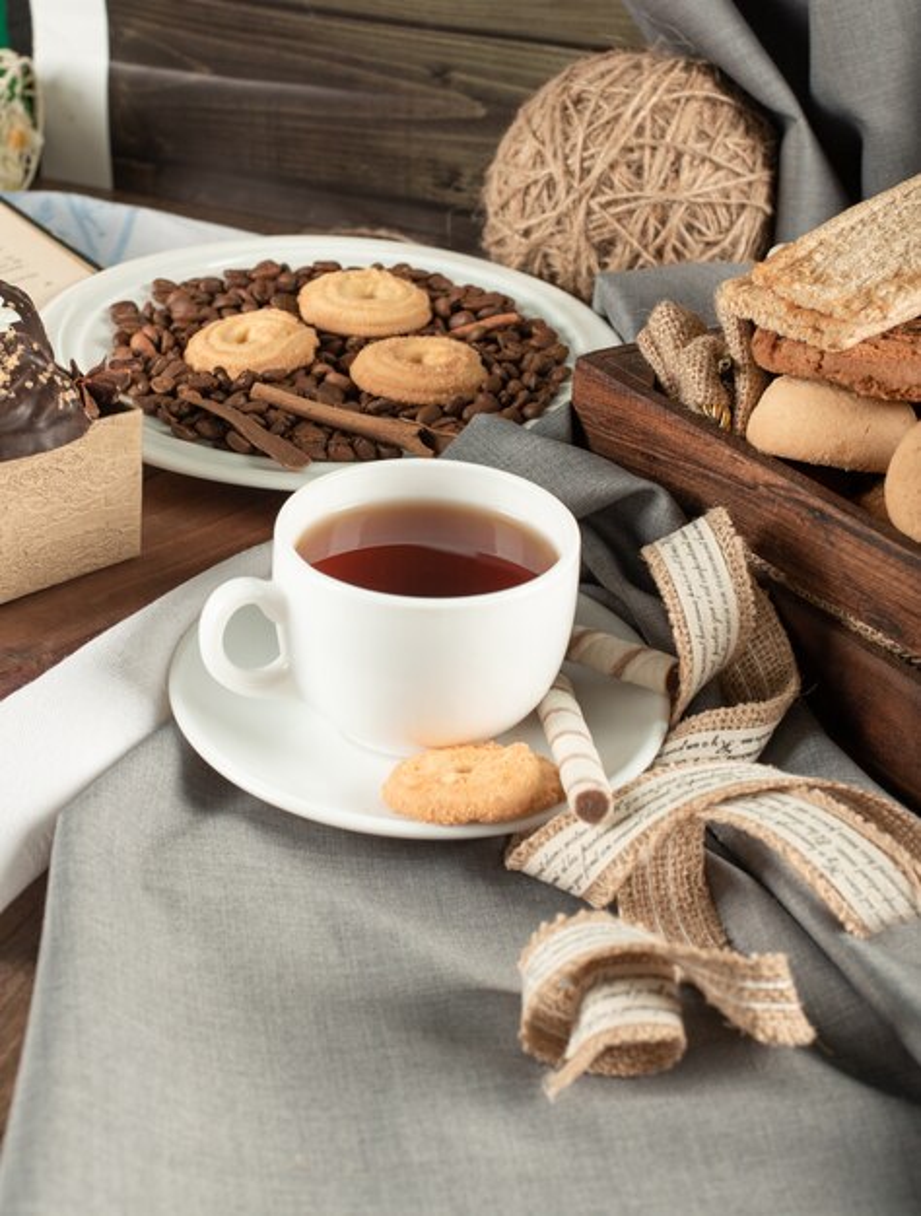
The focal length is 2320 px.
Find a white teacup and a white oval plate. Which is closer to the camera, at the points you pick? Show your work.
White teacup: pixel (401, 632), depth ≈ 68.9 cm
White oval plate: pixel (138, 274), depth ≈ 104.4 cm
Compare the depths: 68.9 < 104.4
Closer to the camera: white teacup
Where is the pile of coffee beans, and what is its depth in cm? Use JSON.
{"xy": [327, 377], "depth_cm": 93.6}
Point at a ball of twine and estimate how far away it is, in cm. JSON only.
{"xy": [630, 171], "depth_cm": 104.3}
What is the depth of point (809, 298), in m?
0.770
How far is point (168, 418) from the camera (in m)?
0.901
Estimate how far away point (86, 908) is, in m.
0.663
